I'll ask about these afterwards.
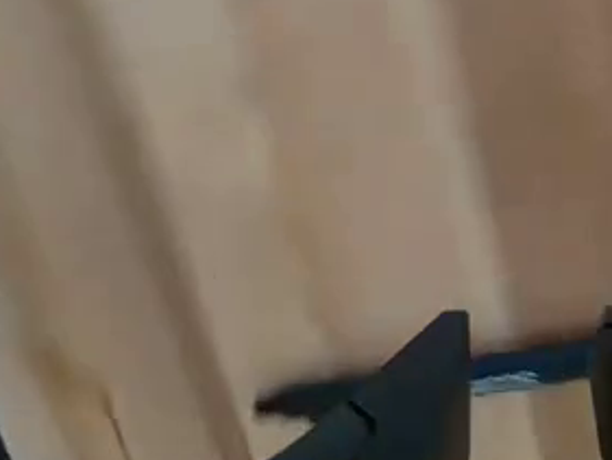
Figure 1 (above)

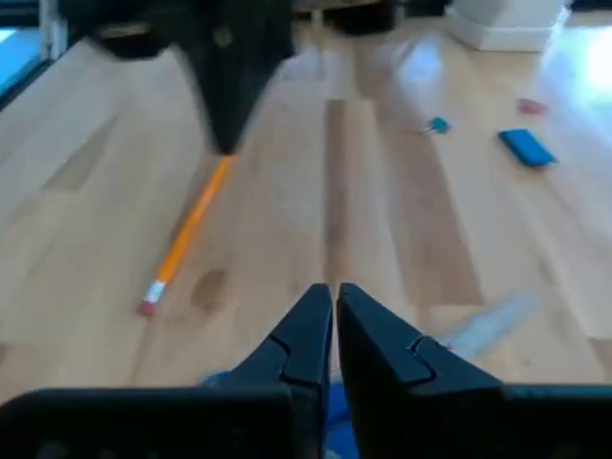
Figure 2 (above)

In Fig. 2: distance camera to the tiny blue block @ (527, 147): 316 millimeters
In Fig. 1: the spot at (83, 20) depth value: 201 millimeters
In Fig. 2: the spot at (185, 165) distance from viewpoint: 322 millimeters
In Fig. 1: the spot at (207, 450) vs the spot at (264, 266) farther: the spot at (207, 450)
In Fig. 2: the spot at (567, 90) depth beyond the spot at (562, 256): 143 millimeters
